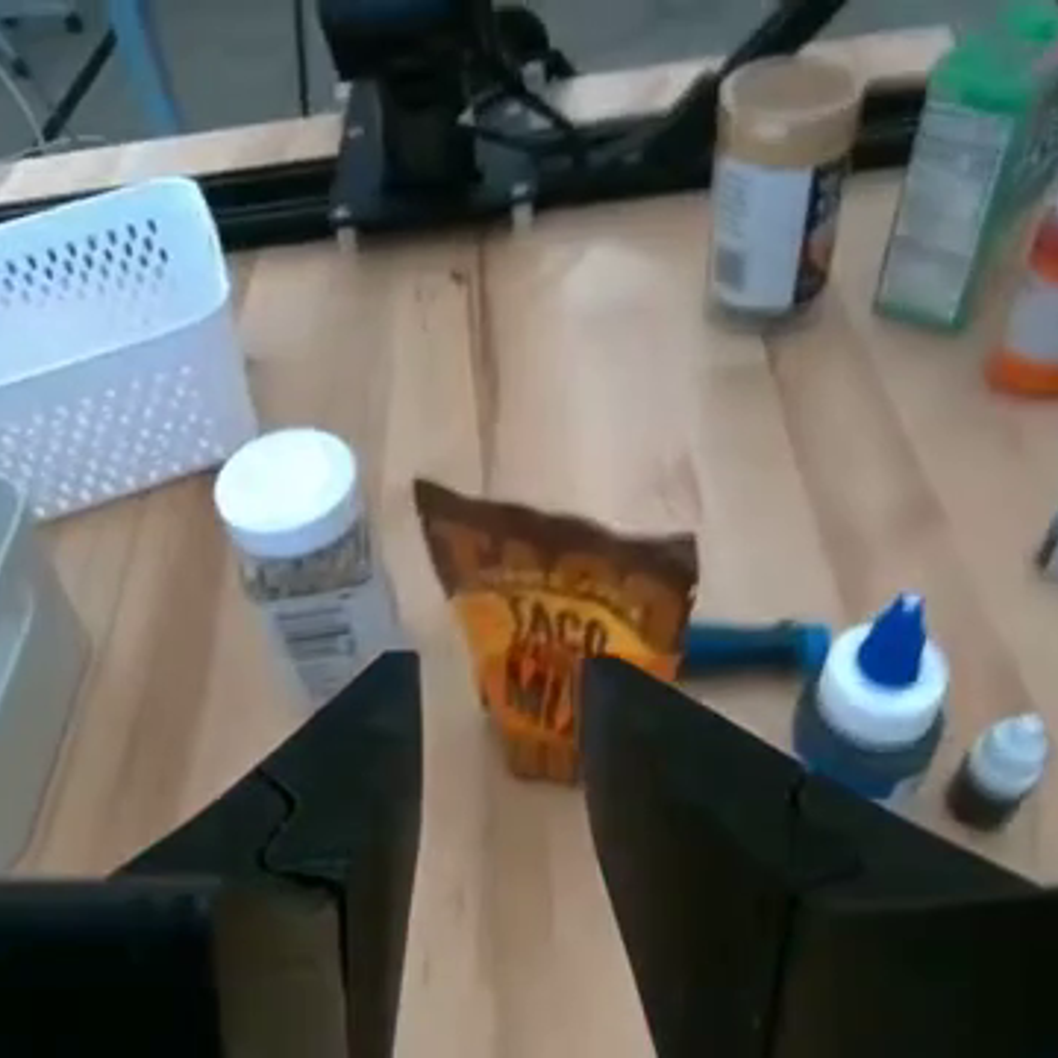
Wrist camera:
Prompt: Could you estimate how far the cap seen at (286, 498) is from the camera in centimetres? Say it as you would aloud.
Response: twenty-nine centimetres

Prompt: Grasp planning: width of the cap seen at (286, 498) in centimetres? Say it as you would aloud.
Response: five centimetres

